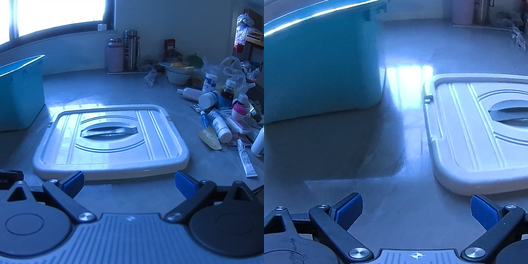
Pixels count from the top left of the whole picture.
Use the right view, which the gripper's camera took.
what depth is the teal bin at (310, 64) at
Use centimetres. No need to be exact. about 24 centimetres
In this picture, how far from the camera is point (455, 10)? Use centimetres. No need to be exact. about 60 centimetres
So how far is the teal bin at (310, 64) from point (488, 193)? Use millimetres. about 281 millimetres
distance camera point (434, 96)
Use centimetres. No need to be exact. about 30 centimetres
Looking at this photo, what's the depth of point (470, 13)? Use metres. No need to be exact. about 0.59 metres
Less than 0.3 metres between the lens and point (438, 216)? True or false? true
